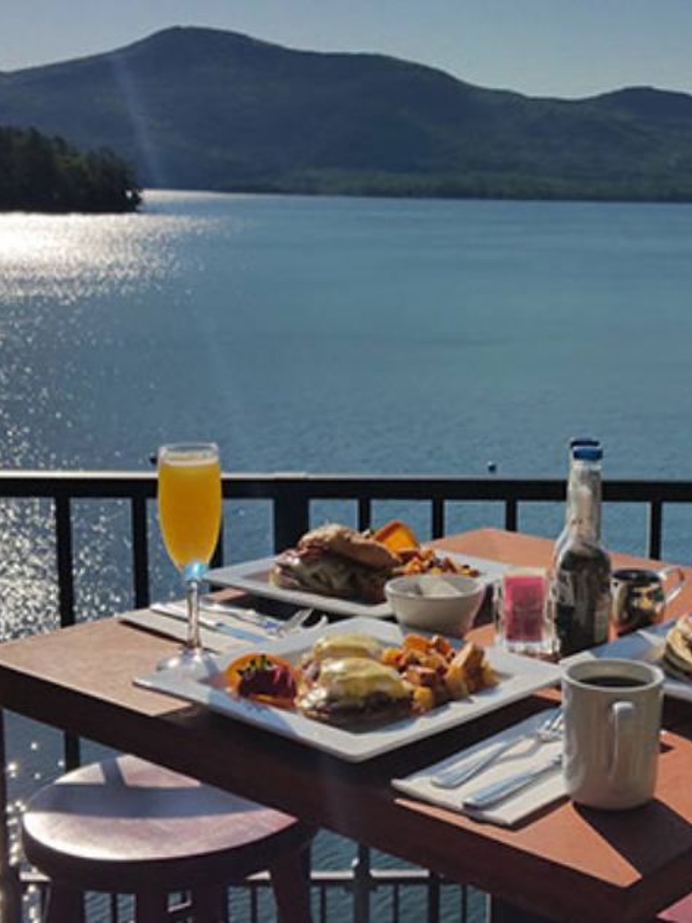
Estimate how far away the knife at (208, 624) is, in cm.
173.8
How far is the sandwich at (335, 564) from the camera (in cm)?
186.7
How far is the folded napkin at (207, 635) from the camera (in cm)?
172.7
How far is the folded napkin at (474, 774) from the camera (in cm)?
123.1
